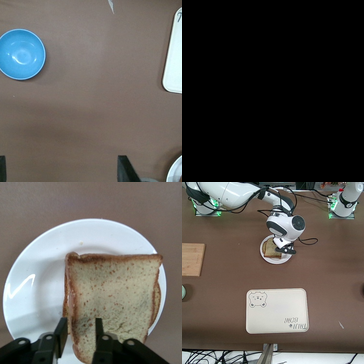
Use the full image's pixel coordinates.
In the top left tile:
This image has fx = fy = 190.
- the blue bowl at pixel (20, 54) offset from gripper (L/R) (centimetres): 14 to the left
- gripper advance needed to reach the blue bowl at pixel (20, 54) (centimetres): 39
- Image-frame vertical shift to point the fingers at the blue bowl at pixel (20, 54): up
